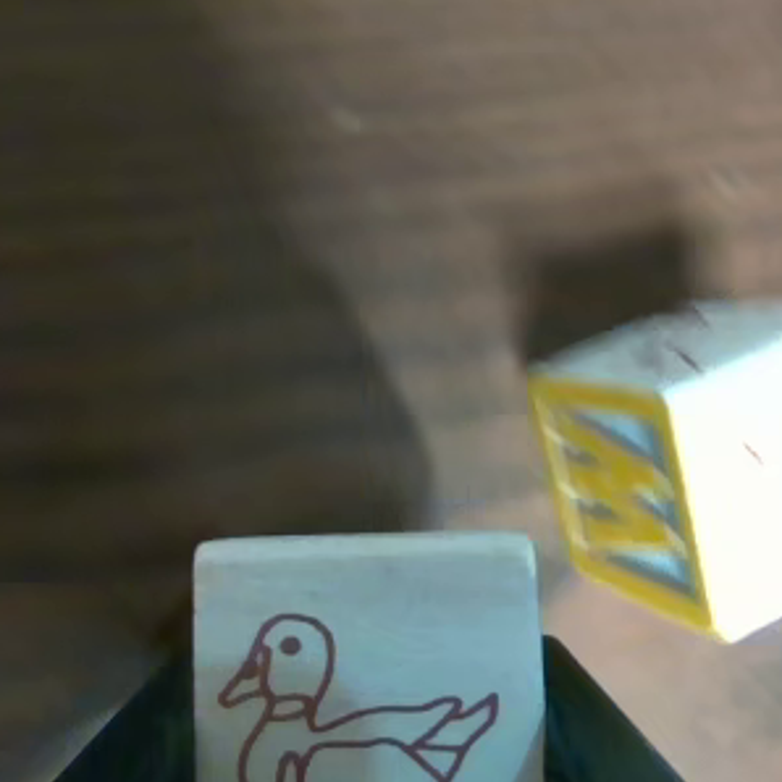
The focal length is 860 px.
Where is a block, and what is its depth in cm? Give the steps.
Position in the image: (368, 631)
Edges: (195, 694), (541, 694)
Span in the image = 541 - 195 = 346 px
Real span: about 3.1 cm
Depth = focal length * real span / span in the image = 860 * 3.1 / 346 = 7.7 cm
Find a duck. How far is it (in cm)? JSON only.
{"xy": [355, 767], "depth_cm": 7.4}
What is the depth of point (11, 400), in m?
0.092
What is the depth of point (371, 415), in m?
0.108
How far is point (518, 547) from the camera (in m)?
0.080
